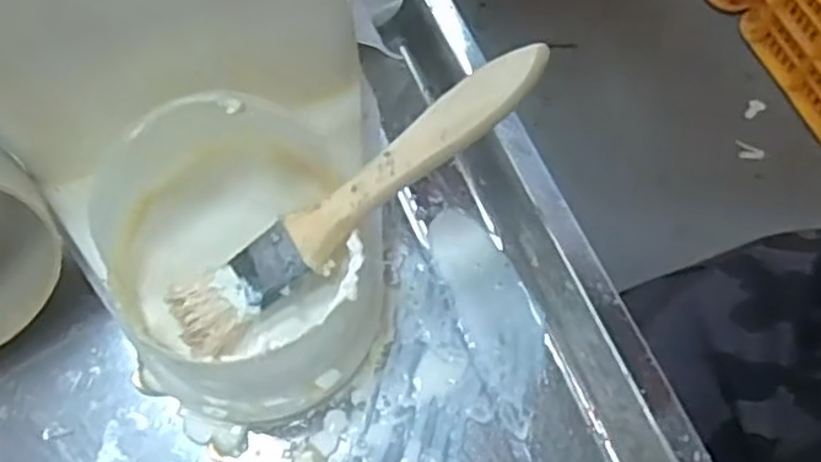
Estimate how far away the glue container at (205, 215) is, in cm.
29.0
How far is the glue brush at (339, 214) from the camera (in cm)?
25.6
